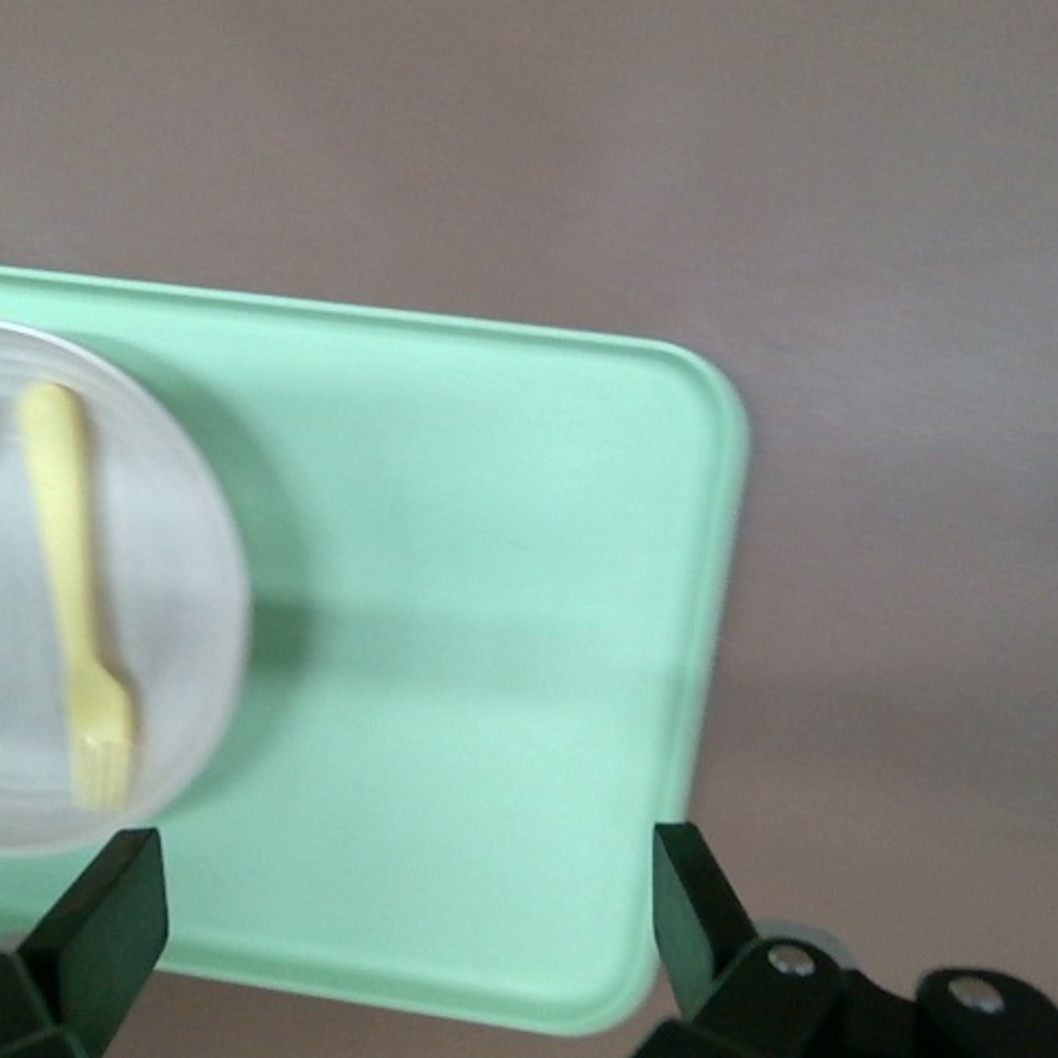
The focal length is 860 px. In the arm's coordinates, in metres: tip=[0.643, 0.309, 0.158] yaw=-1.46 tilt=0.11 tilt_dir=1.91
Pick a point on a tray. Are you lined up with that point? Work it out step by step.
Tray: pixel (463, 664)
Where the gripper would land: (475, 636)
Gap right in the picture ≈ -0.004 m
Gap up in the picture ≈ -0.012 m
Picture right, in the arm's axes = (cos(yaw), sin(yaw)) = (cos(-1.46), sin(-1.46)) = (0.111, -0.994)
Picture up, in the arm's axes = (-sin(yaw), cos(yaw)) = (0.994, 0.111)
Move = gap right × picture right + gap up × picture up = -0.004 × (0.111, -0.994) + (-0.012) × (0.994, 0.111) = (-0.012, 0.003) m
Target = tip + move = (0.643, 0.309) + (-0.012, 0.003) = (0.631, 0.312) m
Distance to move = √((-0.012)² + 0.003²) = 0.012 m
Lined up (within 0.02 m)? 0.012 < 0.02, so yes
